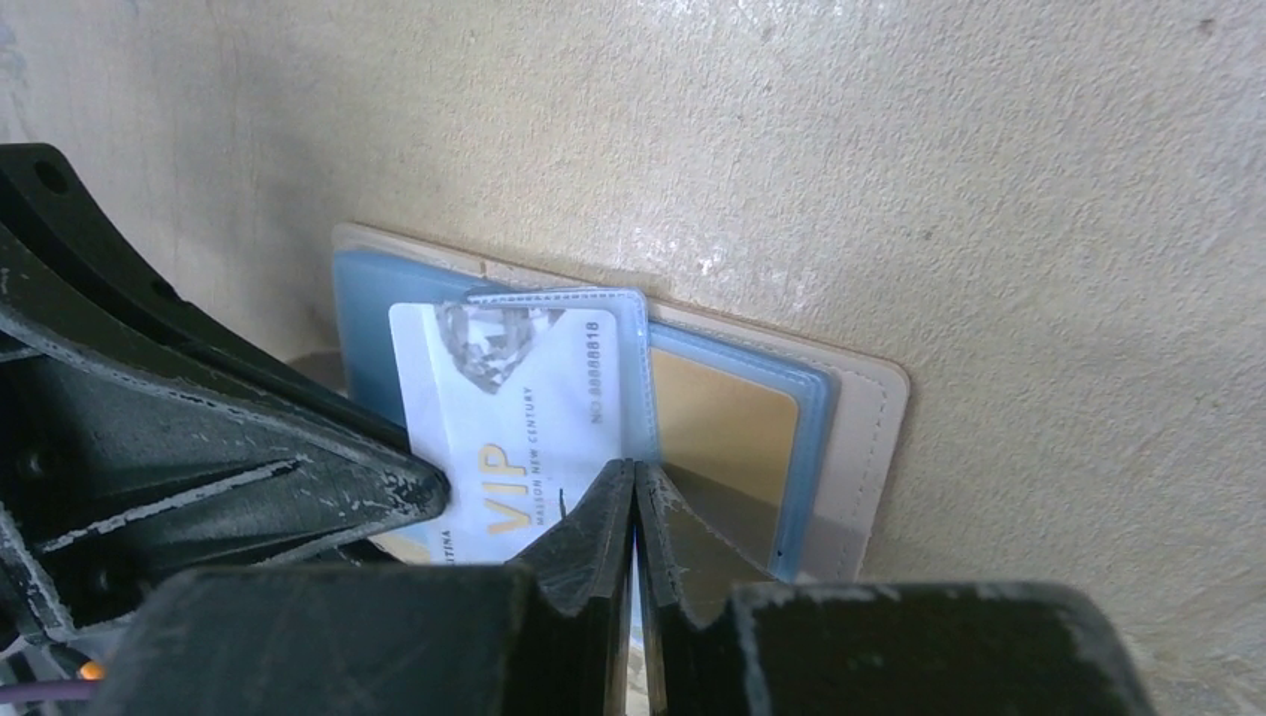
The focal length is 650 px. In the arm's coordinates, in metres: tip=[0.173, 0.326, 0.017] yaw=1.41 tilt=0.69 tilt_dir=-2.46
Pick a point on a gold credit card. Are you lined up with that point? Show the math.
Gold credit card: at (727, 418)
Where the gripper would land if lowered vertically: (661, 460)
Error right in the picture ~ 0.018 m
Error up in the picture ~ 0.017 m
Picture right, in the arm's axes = (cos(yaw), sin(yaw)) = (cos(1.41), sin(1.41)) = (0.160, 0.987)
Picture up, in the arm's axes = (-sin(yaw), cos(yaw)) = (-0.987, 0.160)
Move = error right * picture right + error up * picture up = 0.018 * (0.160, 0.987) + 0.017 * (-0.987, 0.160) = (-0.014, 0.020) m
New position = tip + move = (0.173, 0.326) + (-0.014, 0.020) = (0.159, 0.346) m
Distance to move = sqrt((-0.014)**2 + 0.020**2) = 0.024 m
Lined up (within 0.02 m)? 0.024 >= 0.02, so no
